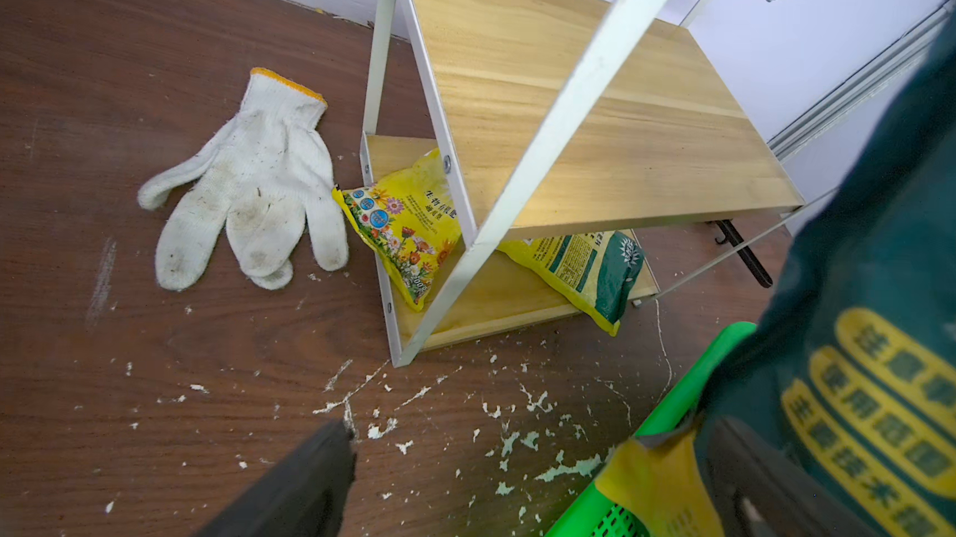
> Estimate the left/right move needed to align the gripper with the yellow bag seen at <403, 214>. Give it in cm. Digits only. Count right as positive.
-9.7
> Would moving the gripper 30 cm in its pointing direction leave it still before the yellow bag seen at <403, 214>?
nope
> Where does the white cotton work glove sit laterally compared with the fingertips, in cm? Digits only. Positive means right.
-22.0
